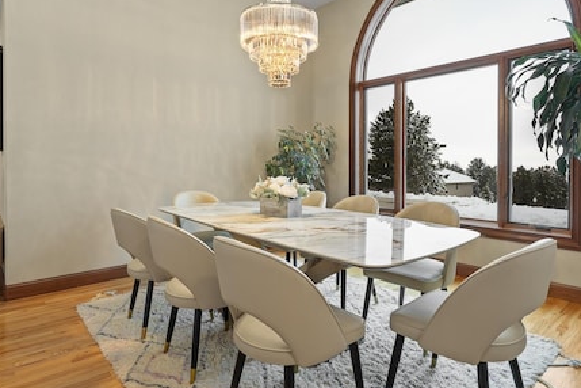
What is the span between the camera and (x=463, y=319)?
128 centimetres

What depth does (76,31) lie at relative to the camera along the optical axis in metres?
3.31

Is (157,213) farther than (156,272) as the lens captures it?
Yes

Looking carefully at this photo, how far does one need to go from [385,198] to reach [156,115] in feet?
9.26

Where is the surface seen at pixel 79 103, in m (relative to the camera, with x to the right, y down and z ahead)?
(-1.95, -0.85, 3.37)

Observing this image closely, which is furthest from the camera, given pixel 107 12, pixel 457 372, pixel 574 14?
pixel 107 12

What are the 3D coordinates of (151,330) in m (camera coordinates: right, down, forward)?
(-0.94, 0.91, 2.55)

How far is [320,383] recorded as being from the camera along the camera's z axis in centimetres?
193

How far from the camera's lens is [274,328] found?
1322 mm

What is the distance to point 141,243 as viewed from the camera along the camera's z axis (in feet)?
7.10

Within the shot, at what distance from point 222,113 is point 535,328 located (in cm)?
365

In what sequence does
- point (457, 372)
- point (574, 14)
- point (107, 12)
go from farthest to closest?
point (107, 12) > point (574, 14) > point (457, 372)

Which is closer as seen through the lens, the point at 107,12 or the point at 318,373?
the point at 318,373

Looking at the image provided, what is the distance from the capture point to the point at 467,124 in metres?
3.62

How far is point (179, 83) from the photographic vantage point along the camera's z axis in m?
3.95

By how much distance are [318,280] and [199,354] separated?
33.9 inches

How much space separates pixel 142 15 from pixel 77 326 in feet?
9.65

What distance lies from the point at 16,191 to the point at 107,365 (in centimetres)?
187

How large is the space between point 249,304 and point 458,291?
0.75 metres

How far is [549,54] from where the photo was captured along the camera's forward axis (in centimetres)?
245

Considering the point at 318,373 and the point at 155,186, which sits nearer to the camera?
the point at 318,373

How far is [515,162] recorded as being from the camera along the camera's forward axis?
3.27 meters

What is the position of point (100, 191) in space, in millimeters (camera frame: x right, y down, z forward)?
(-1821, -33, 3551)
